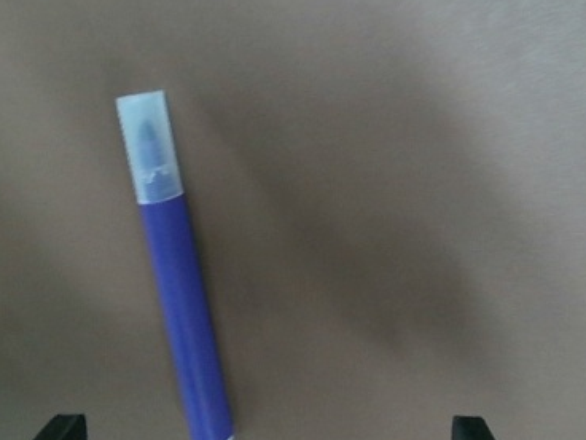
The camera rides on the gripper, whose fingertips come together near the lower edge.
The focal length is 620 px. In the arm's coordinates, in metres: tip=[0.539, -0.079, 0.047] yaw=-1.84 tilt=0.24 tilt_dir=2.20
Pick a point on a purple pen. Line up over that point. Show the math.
Purple pen: at (142, 113)
Going straight down, the gripper lands at: (302, 332)
Error right in the picture ≈ -0.050 m
Error up in the picture ≈ 0.077 m
Picture right, in the arm's axes = (cos(yaw), sin(yaw)) = (cos(-1.84), sin(-1.84)) = (-0.266, -0.964)
Picture up, in the arm's axes = (-sin(yaw), cos(yaw)) = (0.964, -0.266)
Move = error right × picture right + error up × picture up = -0.050 × (-0.266, -0.964) + 0.077 × (0.964, -0.266) = (0.088, 0.028) m
New position = tip + move = (0.539, -0.079) + (0.088, 0.028) = (0.627, -0.051) m
Length of the move = √(0.088² + 0.028²) = 0.092 m
Lined up before moving (within 0.02 m)? 0.092 ≥ 0.02, so no
